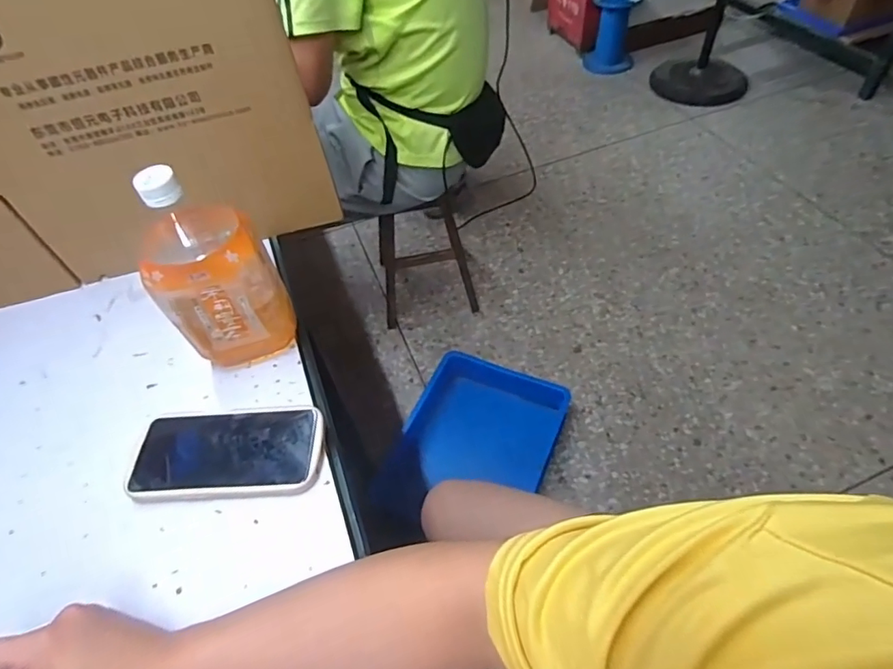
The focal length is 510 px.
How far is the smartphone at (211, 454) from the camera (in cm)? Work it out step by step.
Edges: (134, 460), (322, 449)
Real size across the view ≈ 16.7 cm
Size in pixels = √((322 − 134)² + (460 − 449)²) = 188 px
Depth = focal length × real size / size in pixels = 510 × 16.7 / 188 = 45.3 cm
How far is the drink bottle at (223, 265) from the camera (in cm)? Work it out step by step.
Edges: (147, 166), (254, 363)
Real size across the view ≈ 19.9 cm
Size in pixels = √((254 − 147)² + (363 − 166)²) = 224 px
Depth = focal length × real size / size in pixels = 510 × 19.9 / 224 = 45.3 cm
